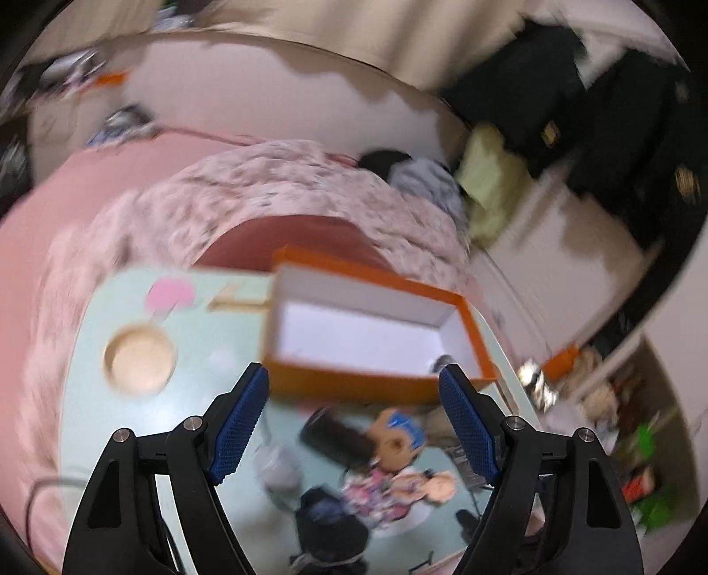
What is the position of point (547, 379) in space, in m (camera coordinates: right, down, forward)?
(0.606, 0.232, 0.653)

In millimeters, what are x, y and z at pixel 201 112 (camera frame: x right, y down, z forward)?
(-612, -780, 752)

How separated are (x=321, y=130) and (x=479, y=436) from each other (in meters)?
1.18

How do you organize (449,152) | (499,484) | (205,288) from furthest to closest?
(449,152)
(205,288)
(499,484)

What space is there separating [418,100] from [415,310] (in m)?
1.06

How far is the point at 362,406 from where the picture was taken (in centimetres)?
26.0

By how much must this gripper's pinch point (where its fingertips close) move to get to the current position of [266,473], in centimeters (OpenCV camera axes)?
(-6.5, 9.4, 3.8)

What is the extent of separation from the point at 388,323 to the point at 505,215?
0.84m

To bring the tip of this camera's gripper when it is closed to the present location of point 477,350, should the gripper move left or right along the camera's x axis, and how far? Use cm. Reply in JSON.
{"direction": "right", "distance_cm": 14.7}

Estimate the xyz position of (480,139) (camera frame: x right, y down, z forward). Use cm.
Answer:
(49.0, -63.0, 80.0)

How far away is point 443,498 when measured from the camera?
0.20 meters

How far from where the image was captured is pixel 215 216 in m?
0.51

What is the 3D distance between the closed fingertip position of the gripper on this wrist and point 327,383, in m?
0.09

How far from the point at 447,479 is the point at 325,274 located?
0.25 m

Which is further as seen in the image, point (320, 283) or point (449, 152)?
point (449, 152)

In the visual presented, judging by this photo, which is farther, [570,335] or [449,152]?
[449,152]

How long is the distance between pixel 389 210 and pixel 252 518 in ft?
3.06

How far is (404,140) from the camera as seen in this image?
1038 millimetres

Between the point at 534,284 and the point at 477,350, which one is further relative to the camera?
the point at 534,284

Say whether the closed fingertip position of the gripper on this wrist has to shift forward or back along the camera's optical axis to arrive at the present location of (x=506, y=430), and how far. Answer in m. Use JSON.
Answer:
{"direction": "back", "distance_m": 0.063}

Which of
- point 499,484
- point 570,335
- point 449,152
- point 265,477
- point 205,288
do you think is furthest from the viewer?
point 449,152

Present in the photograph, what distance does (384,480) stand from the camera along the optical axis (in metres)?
0.20

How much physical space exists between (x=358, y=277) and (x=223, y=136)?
1.02 metres

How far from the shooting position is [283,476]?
0.562ft

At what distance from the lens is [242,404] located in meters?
0.09

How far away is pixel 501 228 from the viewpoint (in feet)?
2.95

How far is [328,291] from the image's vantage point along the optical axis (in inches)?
12.15
